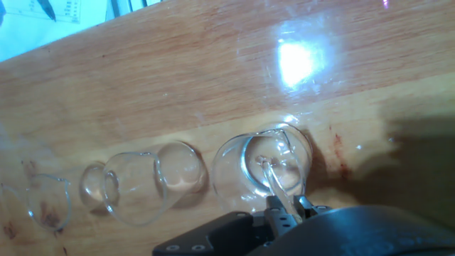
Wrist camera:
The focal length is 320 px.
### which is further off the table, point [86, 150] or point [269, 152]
Point [269, 152].

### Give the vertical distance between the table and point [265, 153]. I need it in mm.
27 mm.

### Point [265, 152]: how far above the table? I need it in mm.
26 mm.

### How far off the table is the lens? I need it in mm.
378 mm.

